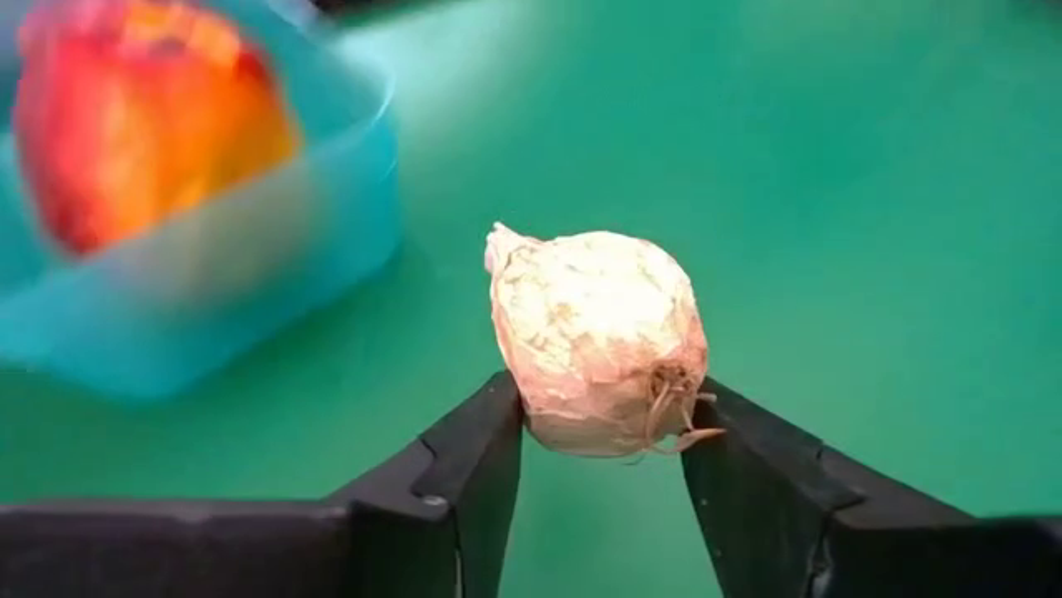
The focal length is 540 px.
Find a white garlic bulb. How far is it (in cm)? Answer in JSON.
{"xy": [599, 333], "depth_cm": 8.7}
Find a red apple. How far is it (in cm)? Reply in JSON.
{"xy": [143, 123], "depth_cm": 13.4}
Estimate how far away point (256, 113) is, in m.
0.148
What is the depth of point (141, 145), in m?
0.134
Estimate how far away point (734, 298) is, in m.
0.204
